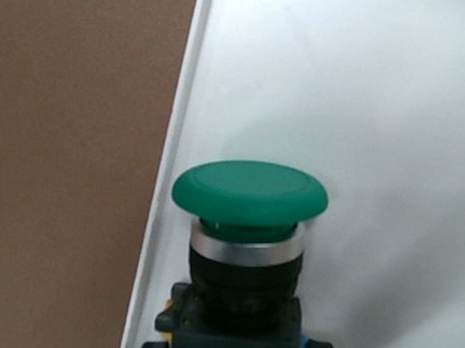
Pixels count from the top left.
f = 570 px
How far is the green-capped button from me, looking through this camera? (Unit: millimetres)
142 mm
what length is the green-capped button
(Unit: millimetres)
40 mm
